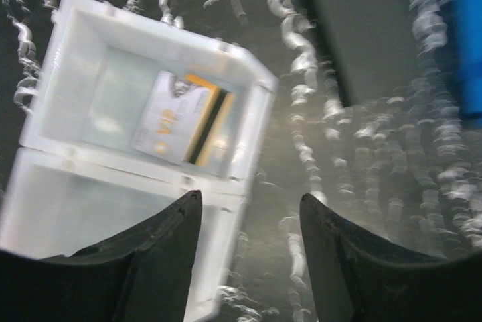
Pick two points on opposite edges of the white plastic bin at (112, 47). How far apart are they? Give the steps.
Actual size ≈ 12.1 cm
Edge pixels: (132, 172), (172, 26)
Apparent size = sqrt((172 - 132)^2 + (172 - 26)^2) = 151 px
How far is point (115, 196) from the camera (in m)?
0.30
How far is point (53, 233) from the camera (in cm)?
28.0
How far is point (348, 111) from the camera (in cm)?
35.1
